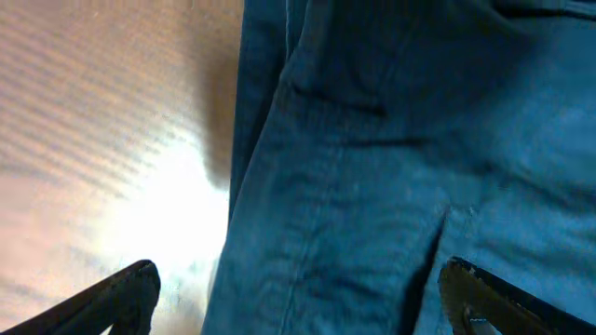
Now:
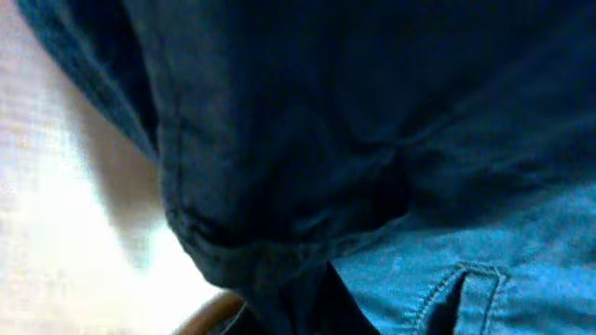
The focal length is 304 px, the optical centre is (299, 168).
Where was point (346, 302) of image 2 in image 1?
on the gripper
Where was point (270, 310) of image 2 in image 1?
on the gripper
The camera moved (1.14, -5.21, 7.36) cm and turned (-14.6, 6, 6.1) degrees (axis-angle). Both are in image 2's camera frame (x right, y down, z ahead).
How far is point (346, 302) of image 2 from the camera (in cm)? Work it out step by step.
Same point in image 1: it moves with the camera, so can't triangulate
Estimated depth ≈ 6.5 cm
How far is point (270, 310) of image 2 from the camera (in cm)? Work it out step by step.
Same point in image 1: it moves with the camera, so can't triangulate
Estimated depth ≈ 6.3 cm
